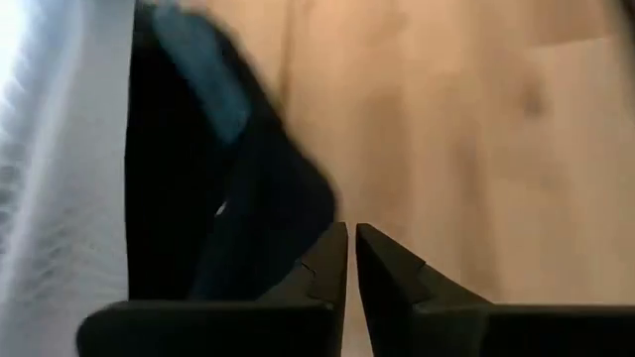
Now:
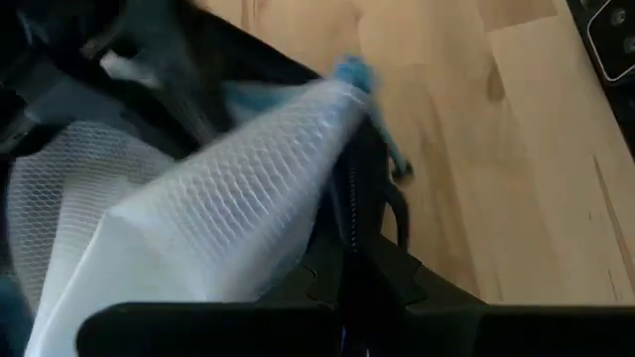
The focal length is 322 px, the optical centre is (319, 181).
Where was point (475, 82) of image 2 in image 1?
[514, 95]
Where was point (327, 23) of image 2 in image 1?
[370, 26]
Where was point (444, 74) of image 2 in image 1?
[482, 84]
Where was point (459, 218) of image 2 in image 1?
[486, 228]
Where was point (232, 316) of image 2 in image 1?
on the gripper
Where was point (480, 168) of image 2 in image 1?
[513, 179]
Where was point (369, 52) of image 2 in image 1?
[409, 57]
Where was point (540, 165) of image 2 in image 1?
[576, 182]
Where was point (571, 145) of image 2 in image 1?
[611, 165]
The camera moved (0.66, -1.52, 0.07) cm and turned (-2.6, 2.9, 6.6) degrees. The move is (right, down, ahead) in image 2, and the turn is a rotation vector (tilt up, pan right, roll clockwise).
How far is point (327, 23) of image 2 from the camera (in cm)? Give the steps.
Same point in image 1: (370, 26)
Lens distortion: small
Corrected for the turn = (370, 26) rotated by (2.6, -2.9, -6.6) degrees = (335, 4)
Shift in y = 4 − 23 = -19 px
Pixels from centre = 4 − 181 = -177 px
Depth = (focal length × move down − pixels from centre × move ahead) / shift = (322 × (-1.52) − (-177) × 0.07) / (-19) = (-489.44 − (-12.39)) / (-19) = -477.05 / (-19) = 25.1 cm
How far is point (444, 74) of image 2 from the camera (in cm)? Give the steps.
Same point in image 1: (482, 84)
Lens distortion: small
Corrected for the turn = (482, 84) rotated by (2.6, -2.9, -6.6) degrees = (452, 53)
Shift in y = 53 − 74 = -21 px
Pixels from centre = 53 − 181 = -128 px
Depth = (focal length × move down − pixels from centre × move ahead) / shift = (322 × (-1.52) − (-128) × 0.07) / (-21) = (-489.44 − (-8.96)) / (-21) = -480.48 / (-21) = 22.9 cm
